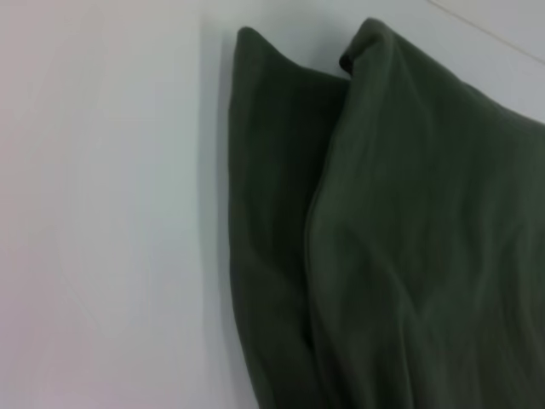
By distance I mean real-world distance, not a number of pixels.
[INFO] the spot at pixel (280,156) to the spot at pixel (302,216) straight line: 29mm.
[INFO] the spot at pixel (275,291) camera distance: 208mm.
[INFO] depth reading for the spot at pixel (370,122): 251mm.
[INFO] deeper object, the spot at pixel (77,318) vs the spot at pixel (302,216): The spot at pixel (302,216).
[INFO] more distant of the spot at pixel (24,279) / the spot at pixel (280,156): The spot at pixel (280,156).
[INFO] depth reading for the spot at pixel (65,313): 174mm.
